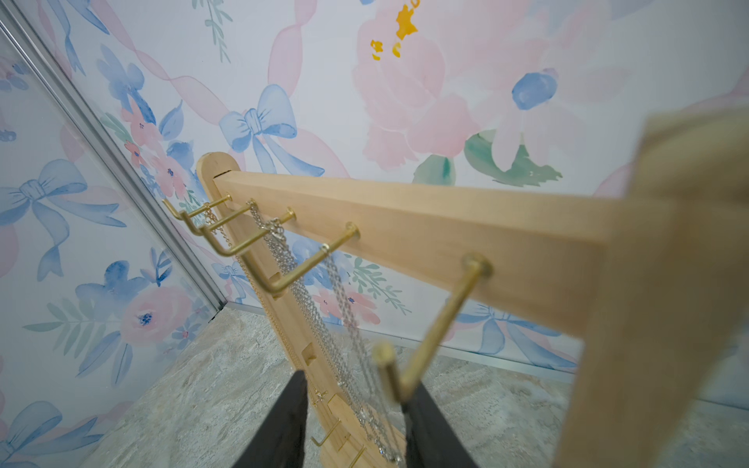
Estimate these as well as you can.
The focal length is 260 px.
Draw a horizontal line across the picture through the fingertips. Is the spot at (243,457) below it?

yes

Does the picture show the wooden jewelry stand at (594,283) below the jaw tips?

no

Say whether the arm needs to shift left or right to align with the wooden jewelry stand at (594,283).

right

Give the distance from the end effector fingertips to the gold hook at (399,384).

~2.3 inches

